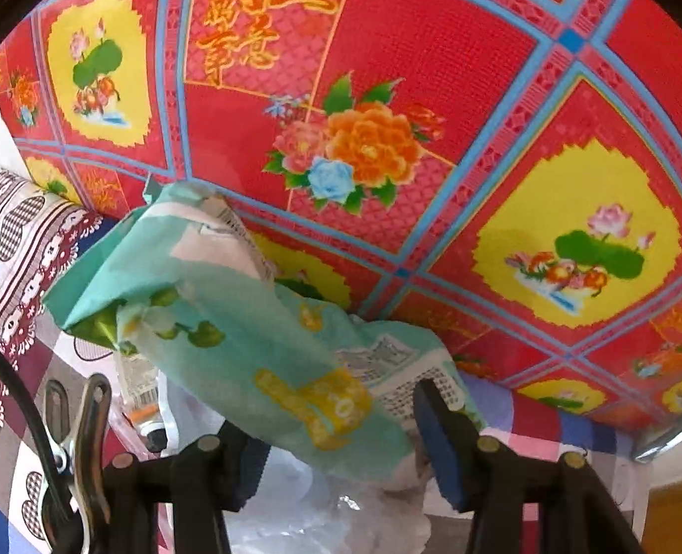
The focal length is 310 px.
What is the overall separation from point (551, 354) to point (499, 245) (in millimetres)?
121

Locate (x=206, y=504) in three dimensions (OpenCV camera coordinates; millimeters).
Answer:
(-31, 50, 49)

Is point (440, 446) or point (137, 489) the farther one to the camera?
point (440, 446)

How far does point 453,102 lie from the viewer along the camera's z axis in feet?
0.315

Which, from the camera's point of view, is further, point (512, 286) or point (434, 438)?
point (512, 286)

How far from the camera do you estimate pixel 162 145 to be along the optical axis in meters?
0.149

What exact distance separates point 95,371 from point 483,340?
0.938 ft

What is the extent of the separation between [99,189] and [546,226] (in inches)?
12.84

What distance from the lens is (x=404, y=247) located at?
163 millimetres

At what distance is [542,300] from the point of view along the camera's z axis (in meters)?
0.154

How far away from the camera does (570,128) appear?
0.082 m

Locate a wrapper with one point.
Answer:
(240, 314)

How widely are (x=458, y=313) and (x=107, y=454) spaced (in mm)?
258

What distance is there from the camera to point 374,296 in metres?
0.204

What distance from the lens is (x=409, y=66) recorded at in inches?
3.55

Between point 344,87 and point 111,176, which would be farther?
point 111,176

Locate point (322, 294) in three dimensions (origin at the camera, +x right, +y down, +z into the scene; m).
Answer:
(-0.014, 0.013, 0.222)

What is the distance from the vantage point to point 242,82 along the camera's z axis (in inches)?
4.33
